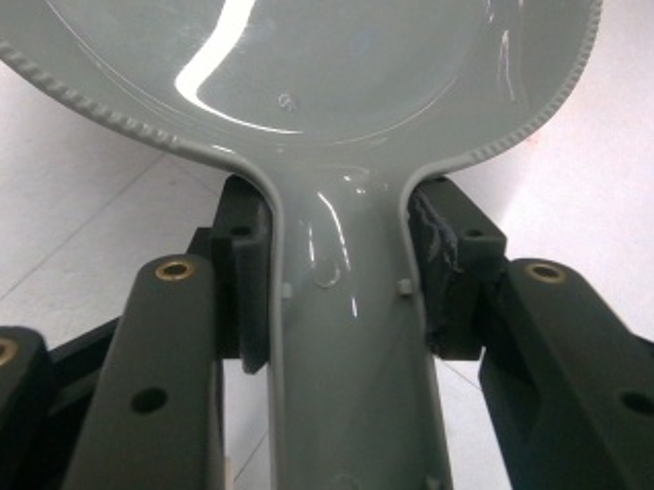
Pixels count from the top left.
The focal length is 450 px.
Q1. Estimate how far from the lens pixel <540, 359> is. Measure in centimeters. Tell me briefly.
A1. Relative to the camera, pixel <540, 359> sits at a depth of 6.3 centimeters.

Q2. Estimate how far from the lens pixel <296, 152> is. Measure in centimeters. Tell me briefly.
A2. Relative to the camera, pixel <296, 152> sits at a depth of 11.0 centimeters.

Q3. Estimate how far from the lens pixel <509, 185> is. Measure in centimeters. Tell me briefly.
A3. Relative to the camera, pixel <509, 185> sits at a depth of 19.5 centimeters.

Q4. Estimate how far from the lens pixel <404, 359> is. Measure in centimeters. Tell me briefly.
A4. Relative to the camera, pixel <404, 359> sits at a depth of 8.6 centimeters.

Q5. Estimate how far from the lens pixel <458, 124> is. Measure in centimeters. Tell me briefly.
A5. Relative to the camera, pixel <458, 124> sits at a depth of 11.8 centimeters.

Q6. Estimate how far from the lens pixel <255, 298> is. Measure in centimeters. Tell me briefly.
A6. Relative to the camera, pixel <255, 298> sits at a depth of 8.1 centimeters.

